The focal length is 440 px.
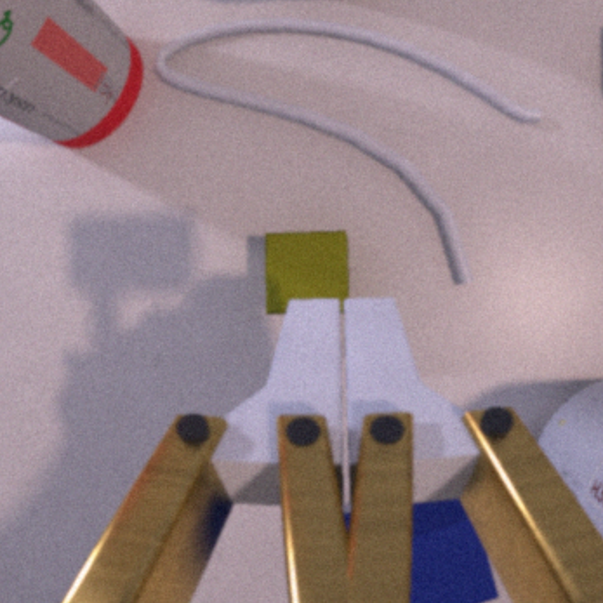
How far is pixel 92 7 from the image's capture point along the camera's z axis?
14.5 cm

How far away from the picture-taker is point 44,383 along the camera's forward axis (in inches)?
8.30

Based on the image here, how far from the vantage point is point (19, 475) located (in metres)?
0.22

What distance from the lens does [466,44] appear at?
0.17 meters

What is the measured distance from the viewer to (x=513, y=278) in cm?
17.7

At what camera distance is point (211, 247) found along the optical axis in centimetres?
19.4

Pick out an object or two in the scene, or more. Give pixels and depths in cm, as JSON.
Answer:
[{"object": "block", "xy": [304, 268], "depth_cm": 15.9}]

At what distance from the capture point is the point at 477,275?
0.18 metres
